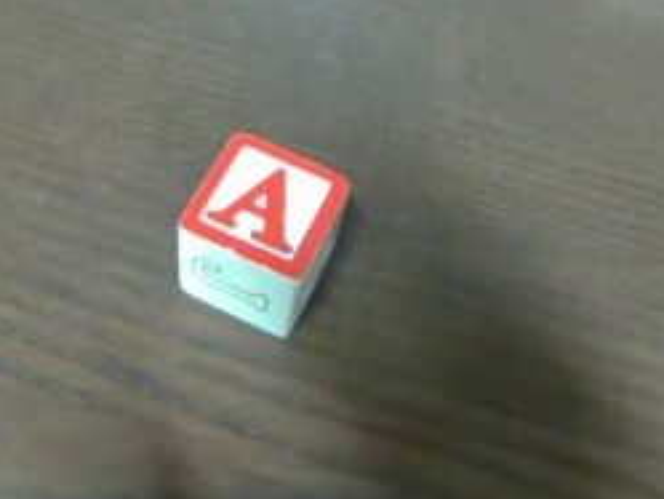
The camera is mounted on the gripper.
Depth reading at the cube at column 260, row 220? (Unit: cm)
around 18.8 cm
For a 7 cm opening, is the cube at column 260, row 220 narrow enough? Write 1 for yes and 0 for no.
1
